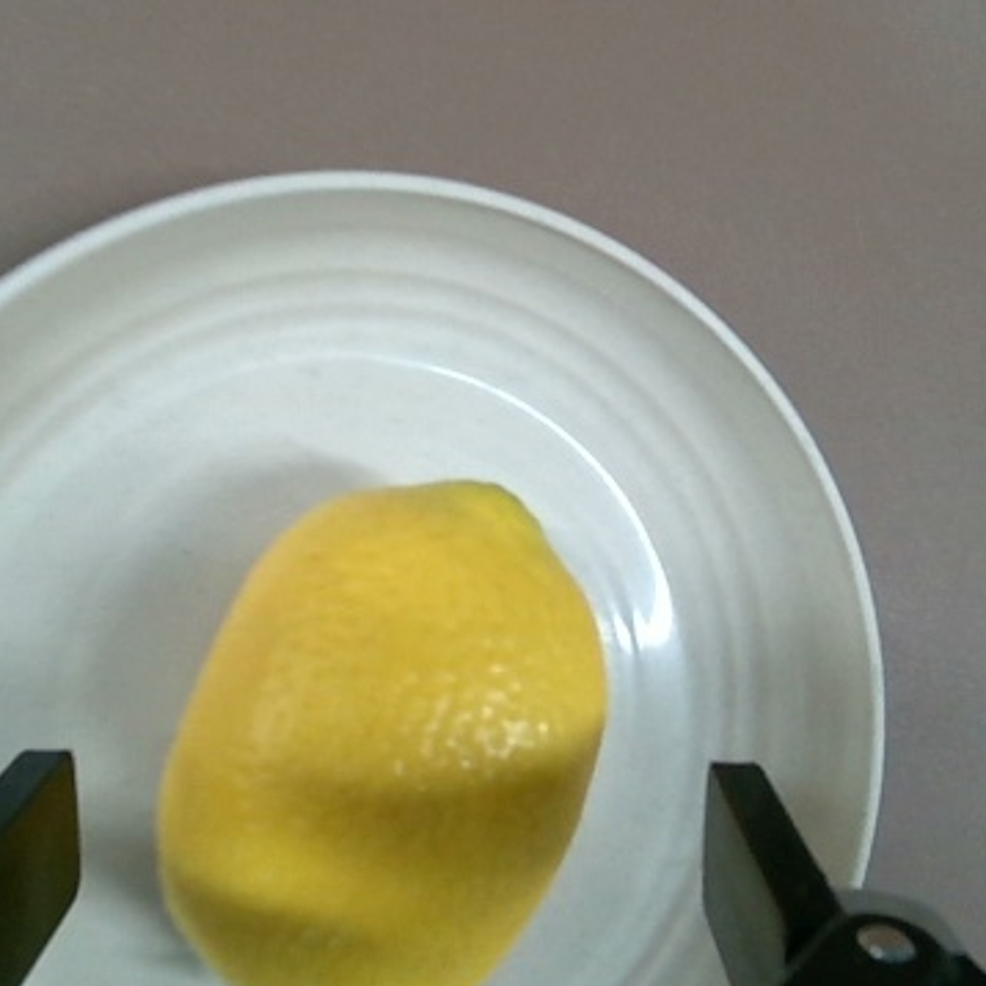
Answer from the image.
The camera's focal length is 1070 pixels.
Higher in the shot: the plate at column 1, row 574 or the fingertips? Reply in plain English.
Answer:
The plate at column 1, row 574 is higher in the shot.
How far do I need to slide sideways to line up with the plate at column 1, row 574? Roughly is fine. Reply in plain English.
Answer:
7 centimeters to the left to line up with the plate.
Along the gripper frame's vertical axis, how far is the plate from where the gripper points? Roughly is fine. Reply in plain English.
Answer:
Move 3 centimeters up.
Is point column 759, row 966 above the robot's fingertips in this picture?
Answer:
No.
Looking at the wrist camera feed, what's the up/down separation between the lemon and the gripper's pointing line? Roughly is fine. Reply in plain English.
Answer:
Jog 2 centimeters up.
